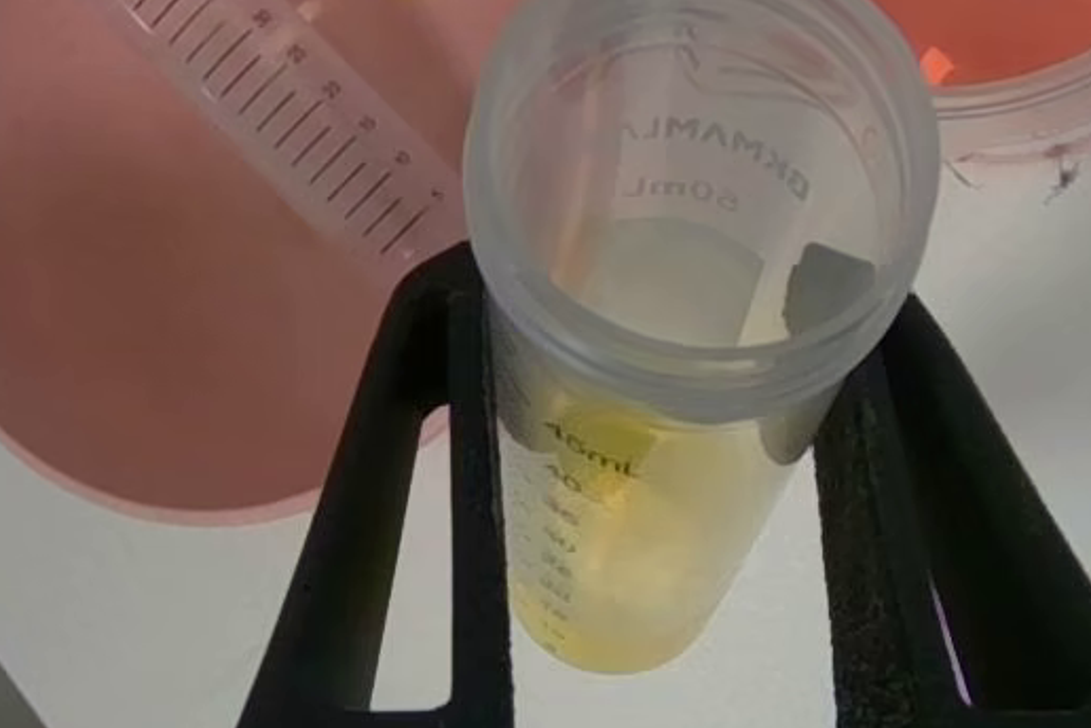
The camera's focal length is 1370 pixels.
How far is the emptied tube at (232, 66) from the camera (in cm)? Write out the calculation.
Physical size ≈ 2.6 cm
Edges: (194, 103), (292, 9)
Apparent size = √((292 - 194)² + (103 - 9)²) = 136 px
Distance = focal length · physical size / apparent size = 1370 · 2.6 / 136 = 26.2 cm
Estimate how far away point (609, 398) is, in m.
0.102
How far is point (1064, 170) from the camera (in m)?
0.255
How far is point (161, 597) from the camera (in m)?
0.338
